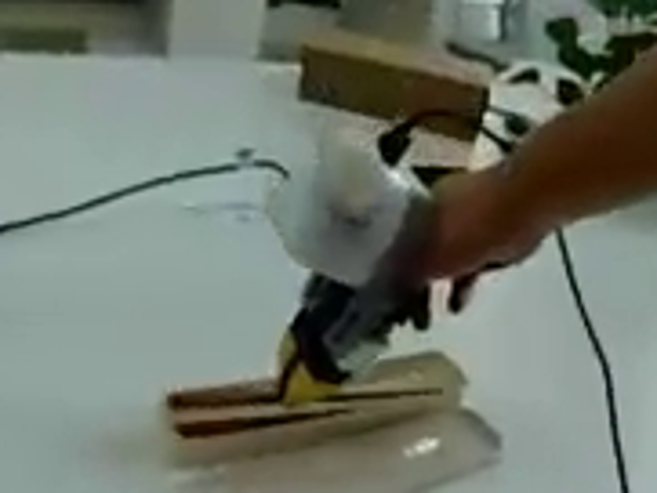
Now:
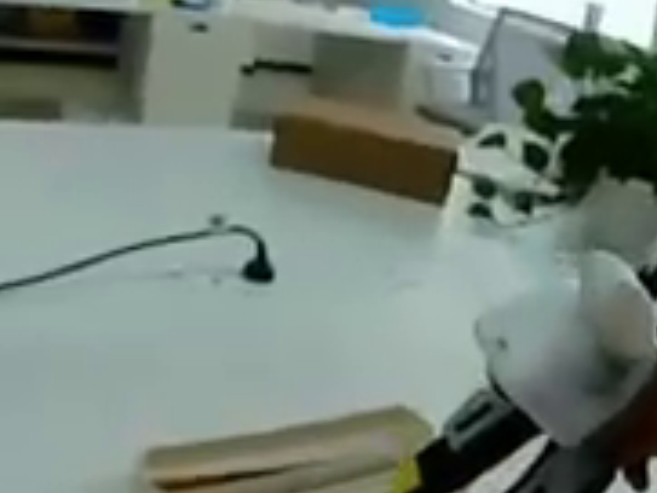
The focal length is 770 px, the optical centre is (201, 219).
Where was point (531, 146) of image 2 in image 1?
[564, 83]
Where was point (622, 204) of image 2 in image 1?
hidden
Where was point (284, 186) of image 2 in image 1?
[311, 120]
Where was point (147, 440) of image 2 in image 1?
[168, 383]
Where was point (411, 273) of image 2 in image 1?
hidden
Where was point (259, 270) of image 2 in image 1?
hidden
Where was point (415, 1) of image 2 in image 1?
out of view
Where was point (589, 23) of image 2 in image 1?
out of view
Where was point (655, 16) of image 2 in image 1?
out of view
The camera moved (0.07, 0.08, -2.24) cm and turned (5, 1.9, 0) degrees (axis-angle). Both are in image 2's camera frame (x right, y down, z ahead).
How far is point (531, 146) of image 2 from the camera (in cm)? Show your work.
In image 1: (564, 83)
Lens distortion: too large to triangulate
Depth by eye: about 107.7 cm
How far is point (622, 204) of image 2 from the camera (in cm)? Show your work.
In image 1: hidden, so can't triangulate
Depth by eye: about 104.7 cm
